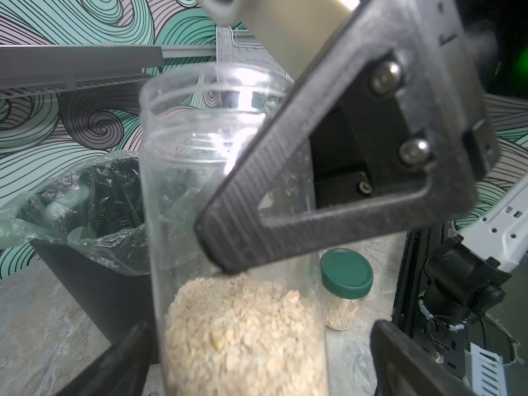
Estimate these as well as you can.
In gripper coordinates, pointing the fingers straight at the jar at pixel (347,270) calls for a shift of 13.6 centimeters right and 15.8 centimeters down.
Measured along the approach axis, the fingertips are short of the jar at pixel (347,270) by 20.3 centimeters.
